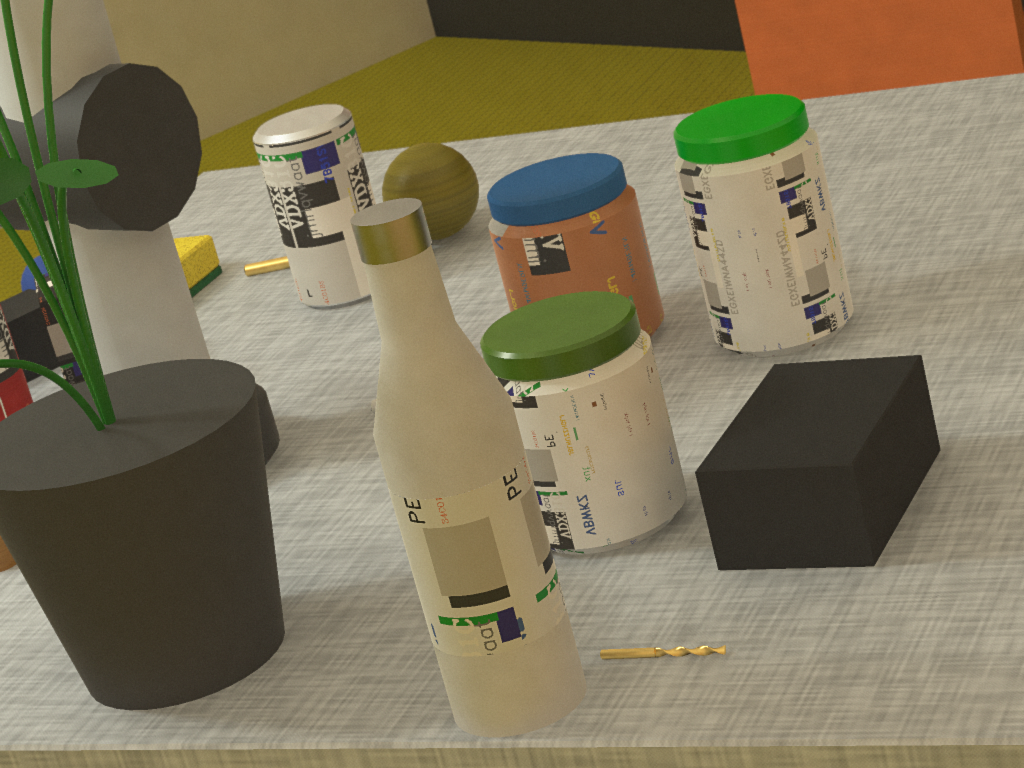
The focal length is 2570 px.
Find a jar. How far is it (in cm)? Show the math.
Location: (762, 225)
Endpoints: (734, 99), (790, 352)
Size in pixels = √((790 - 734)² + (352 - 99)²) = 259 px
Actual size ≈ 14.5 cm
Depth = focal length · actual size / size in pixels = 2570 · 14.5 / 259 = 143.9 cm
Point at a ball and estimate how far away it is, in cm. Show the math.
Location: (435, 186)
Endpoints: (396, 157), (471, 216)
Size in pixels = √((471 - 396)² + (216 - 157)²) = 95 px
Actual size ≈ 6.4 cm
Depth = focal length · actual size / size in pixels = 2570 · 6.4 / 95 = 173.1 cm
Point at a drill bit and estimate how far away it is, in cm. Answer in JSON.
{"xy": [658, 652], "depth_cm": 113.1}
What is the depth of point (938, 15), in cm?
395.4
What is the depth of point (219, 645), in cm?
119.8
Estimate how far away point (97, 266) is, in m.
1.401
